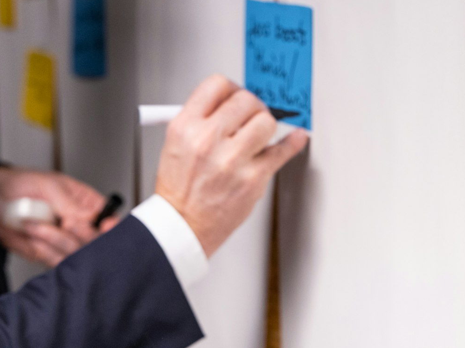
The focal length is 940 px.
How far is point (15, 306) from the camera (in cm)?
53.2
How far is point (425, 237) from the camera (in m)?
0.476
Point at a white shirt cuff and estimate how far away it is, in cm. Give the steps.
Pixel: (173, 238)
Edge pixels: (146, 198), (200, 278)
Apparent size = √((200 - 146)² + (278 - 198)²) = 97 px
True size ≈ 5.7 cm
Distance = focal length × true size / apparent size = 940 × 5.7 / 97 = 55.2 cm
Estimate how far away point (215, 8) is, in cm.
62.3
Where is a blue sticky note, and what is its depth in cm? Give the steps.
Pixel: (279, 59)
Edge pixels: (270, 3), (291, 124)
Apparent size = √((291 - 270)² + (124 - 3)²) = 123 px
True size ≈ 7.5 cm
Distance = focal length × true size / apparent size = 940 × 7.5 / 123 = 57.3 cm
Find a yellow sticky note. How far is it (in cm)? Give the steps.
Pixel: (39, 89)
Edge pixels: (38, 51), (40, 126)
Apparent size = √((40 - 38)² + (126 - 51)²) = 75 px
True size ≈ 7.9 cm
Distance = focal length × true size / apparent size = 940 × 7.9 / 75 = 99.0 cm
